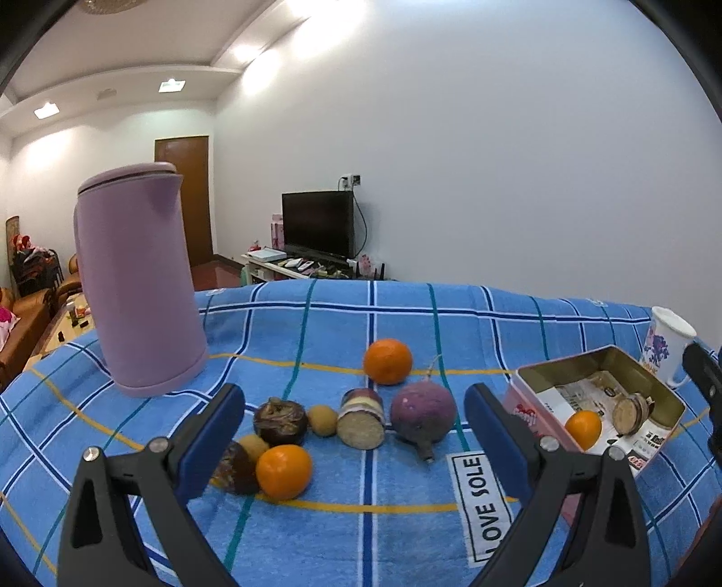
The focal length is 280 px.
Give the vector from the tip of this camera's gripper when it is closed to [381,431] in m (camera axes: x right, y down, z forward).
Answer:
(0.021, 0.055, 0.056)

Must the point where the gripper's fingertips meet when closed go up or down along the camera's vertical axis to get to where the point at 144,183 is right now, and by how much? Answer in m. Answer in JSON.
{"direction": "up", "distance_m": 0.145}

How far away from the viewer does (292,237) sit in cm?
215.3

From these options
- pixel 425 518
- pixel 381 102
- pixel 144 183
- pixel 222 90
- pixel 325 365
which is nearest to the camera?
pixel 425 518

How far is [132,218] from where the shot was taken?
0.580 ft

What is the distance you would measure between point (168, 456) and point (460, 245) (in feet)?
4.865

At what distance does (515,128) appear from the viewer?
3.069 ft

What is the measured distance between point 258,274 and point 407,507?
7.780ft

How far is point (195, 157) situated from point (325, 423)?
15.384 ft

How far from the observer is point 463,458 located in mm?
179

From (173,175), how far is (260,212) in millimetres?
2832

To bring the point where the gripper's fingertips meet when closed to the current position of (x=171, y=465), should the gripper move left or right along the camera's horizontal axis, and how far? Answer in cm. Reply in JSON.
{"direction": "left", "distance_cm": 5.1}

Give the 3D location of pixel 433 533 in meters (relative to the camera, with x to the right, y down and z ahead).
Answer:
(0.050, 0.139, 0.123)

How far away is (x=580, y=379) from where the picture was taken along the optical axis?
0.243m

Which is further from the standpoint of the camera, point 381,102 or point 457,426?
point 381,102

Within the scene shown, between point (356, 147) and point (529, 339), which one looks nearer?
point (529, 339)

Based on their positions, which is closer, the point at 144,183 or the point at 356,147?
the point at 144,183

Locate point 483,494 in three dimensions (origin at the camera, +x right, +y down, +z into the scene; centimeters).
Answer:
(9.1, 13.0, 14.5)

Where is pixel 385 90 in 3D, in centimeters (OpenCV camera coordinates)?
(20.7, -137.9, 133.7)

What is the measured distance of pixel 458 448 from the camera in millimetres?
189

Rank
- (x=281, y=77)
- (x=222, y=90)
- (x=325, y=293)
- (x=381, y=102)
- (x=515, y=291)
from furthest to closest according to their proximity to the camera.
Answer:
(x=222, y=90) → (x=281, y=77) → (x=381, y=102) → (x=515, y=291) → (x=325, y=293)

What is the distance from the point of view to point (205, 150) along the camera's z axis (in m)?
3.415

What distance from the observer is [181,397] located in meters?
0.224

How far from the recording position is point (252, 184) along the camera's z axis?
2752 millimetres

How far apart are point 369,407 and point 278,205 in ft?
8.578

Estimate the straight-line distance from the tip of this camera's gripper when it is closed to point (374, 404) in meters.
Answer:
0.083

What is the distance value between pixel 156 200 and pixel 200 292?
0.722ft
